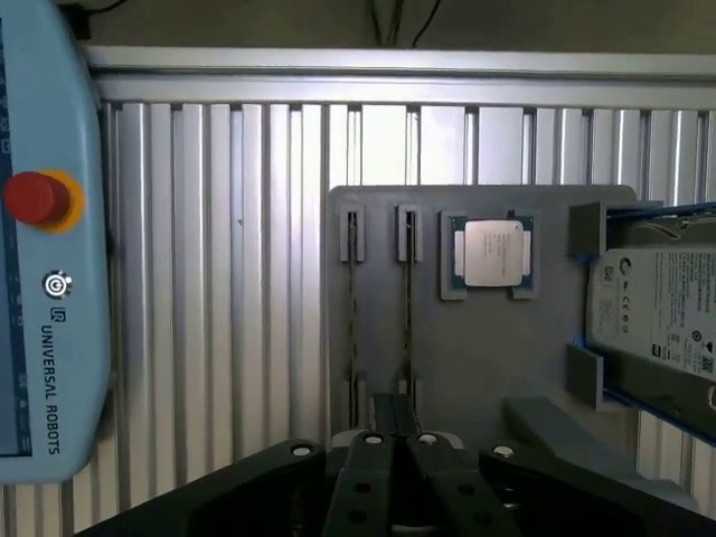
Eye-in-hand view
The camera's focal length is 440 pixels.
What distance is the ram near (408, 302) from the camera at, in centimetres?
about 29.3 centimetres
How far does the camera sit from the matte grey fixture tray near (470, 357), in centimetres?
about 29.7 centimetres
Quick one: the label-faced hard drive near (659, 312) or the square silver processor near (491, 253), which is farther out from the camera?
the square silver processor
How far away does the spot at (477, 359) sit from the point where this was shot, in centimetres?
about 29.7 centimetres
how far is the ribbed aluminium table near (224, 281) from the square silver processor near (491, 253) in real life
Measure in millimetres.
about 181 millimetres
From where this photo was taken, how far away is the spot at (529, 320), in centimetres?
about 29.6 centimetres
